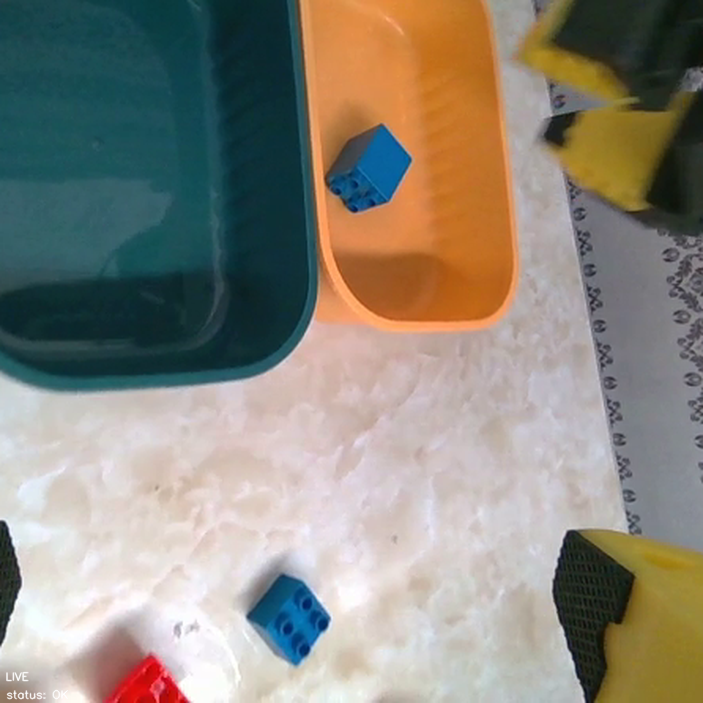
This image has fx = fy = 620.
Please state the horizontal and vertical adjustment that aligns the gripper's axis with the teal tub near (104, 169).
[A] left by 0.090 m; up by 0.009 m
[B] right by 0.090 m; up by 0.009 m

[A] left by 0.090 m; up by 0.009 m

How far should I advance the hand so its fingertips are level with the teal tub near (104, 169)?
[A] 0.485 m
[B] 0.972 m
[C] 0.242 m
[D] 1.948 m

[C] 0.242 m

